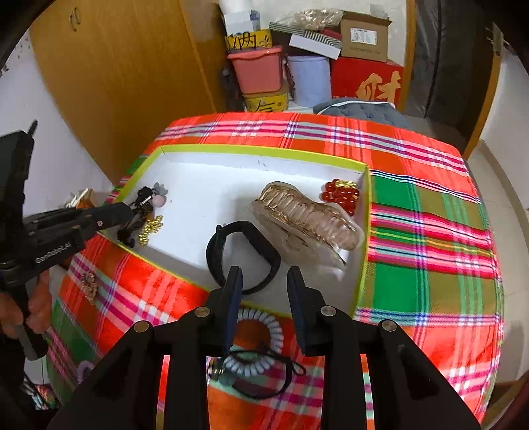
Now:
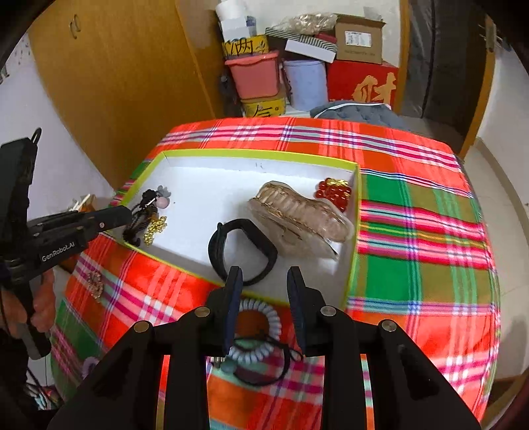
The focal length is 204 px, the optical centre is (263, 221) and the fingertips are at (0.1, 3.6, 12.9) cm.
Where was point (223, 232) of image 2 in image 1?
[222, 235]
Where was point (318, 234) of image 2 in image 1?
[327, 243]
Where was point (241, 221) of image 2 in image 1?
[242, 223]
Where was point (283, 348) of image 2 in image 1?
[285, 362]
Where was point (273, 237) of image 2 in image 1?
[276, 242]
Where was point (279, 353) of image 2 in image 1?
[280, 366]
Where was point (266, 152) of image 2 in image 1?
[269, 149]
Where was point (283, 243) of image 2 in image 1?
[287, 248]
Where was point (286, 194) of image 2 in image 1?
[292, 197]
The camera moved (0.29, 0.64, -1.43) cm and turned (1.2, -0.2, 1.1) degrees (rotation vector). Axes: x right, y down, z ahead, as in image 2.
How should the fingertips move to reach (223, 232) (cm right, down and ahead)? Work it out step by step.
In image 1: (222, 235)
Lens distortion: small
With the camera's turn undone = (222, 235) rotated by (-1.2, 0.2, -1.1) degrees = (223, 240)
Parallax in y = 240 − 232 = 8 px, too small to triangulate
Depth by eye ≈ 19.0 cm
Right of the camera = (x − centre x) × depth ÷ focal length = (223 − 263) × 19.0 ÷ 204 = -3.7 cm
Down from the camera = (y − centre y) × depth ÷ focal length = (232 − 221) × 19.0 ÷ 204 = 1.0 cm
Offset = (right, down, depth) − fingertips = (-3.7, 1.0, 19.0) − (0.1, 3.6, 12.9) = (-3.8, -2.6, 6.1) cm
Would the fingertips close on that exact spot? no
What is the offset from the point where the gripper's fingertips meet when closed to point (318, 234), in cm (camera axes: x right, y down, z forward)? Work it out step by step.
In image 1: (327, 243)
Lens distortion: small
With the camera's turn undone = (327, 243) rotated by (-1.2, 0.2, -1.1) degrees = (328, 246)
Parallax in y = 246 − 234 = 12 px
Pixels from centre = 246 − 221 = 25 px
Depth = (focal length × move down − pixels from centre × move ahead) ÷ parallax = (204 × 0.64 − 25 × (-1.43)) ÷ 12 = (130.56 − (-35.75)) ÷ 12 = 166.31 ÷ 12 = 13.9 cm
Right of the camera = (x − centre x) × depth ÷ focal length = (318 − 263) × 13.9 ÷ 204 = 3.7 cm
Down from the camera = (y − centre y) × depth ÷ focal length = (234 − 221) × 13.9 ÷ 204 = 0.9 cm
Offset = (right, down, depth) − fingertips = (3.7, 0.9, 13.9) − (0.1, 3.6, 12.9) = (3.6, -2.7, 1.0) cm
Would the fingertips close on that exact spot? no
